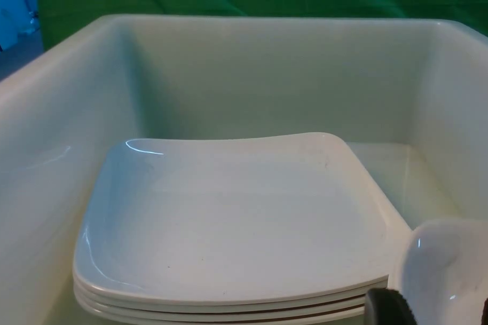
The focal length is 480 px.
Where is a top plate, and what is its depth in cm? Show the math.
Pixel: (250, 220)
Edges: (81, 225), (398, 214)
Apparent span = sqrt((398 - 81)^2 + (225 - 214)^2) = 317 px
Actual span: about 23.4 cm
Depth = focal length * actual span / apparent span = 480 * 23.4 / 317 = 35.4 cm
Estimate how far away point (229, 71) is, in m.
0.54
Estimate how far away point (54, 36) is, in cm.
62.5
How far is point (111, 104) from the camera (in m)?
0.47
